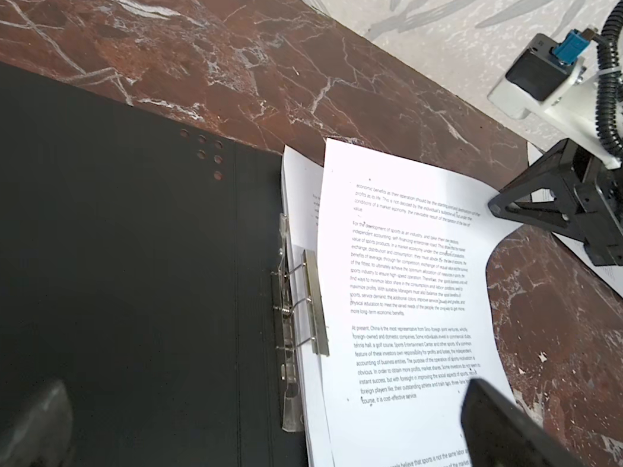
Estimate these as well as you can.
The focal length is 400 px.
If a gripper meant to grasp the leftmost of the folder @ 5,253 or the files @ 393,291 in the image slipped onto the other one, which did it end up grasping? the files
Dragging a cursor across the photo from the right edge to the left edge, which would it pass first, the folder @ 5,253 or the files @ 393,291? the files
